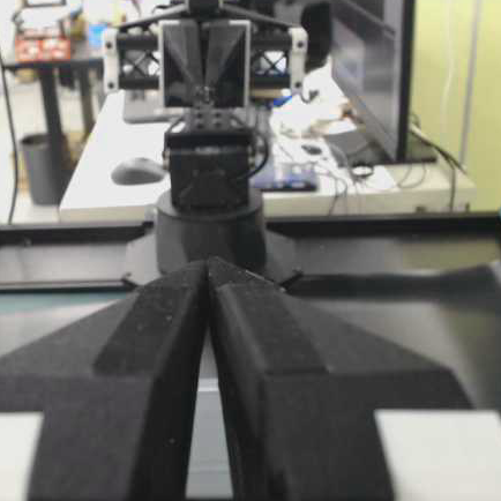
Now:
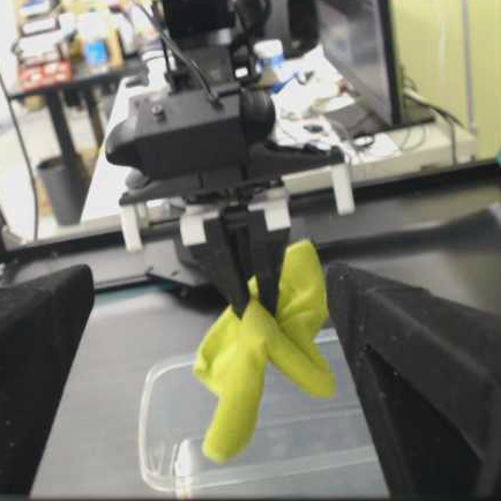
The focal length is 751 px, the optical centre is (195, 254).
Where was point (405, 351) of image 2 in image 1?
on the gripper
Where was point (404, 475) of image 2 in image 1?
on the gripper
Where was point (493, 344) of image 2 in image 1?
on the gripper
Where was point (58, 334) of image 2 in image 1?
on the gripper
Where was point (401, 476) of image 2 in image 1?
on the gripper
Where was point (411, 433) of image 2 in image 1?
on the gripper
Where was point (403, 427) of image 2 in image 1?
on the gripper
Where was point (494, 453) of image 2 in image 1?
on the gripper
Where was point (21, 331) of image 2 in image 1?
on the gripper
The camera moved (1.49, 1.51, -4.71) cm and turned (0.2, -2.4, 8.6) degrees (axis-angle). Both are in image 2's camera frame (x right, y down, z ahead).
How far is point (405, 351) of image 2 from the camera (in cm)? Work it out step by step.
Match in image 1: it moves with the camera, so can't triangulate
Estimated depth ~ 12.2 cm
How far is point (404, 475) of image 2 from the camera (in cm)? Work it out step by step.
Match in image 1: it moves with the camera, so can't triangulate
Estimated depth ~ 12.1 cm
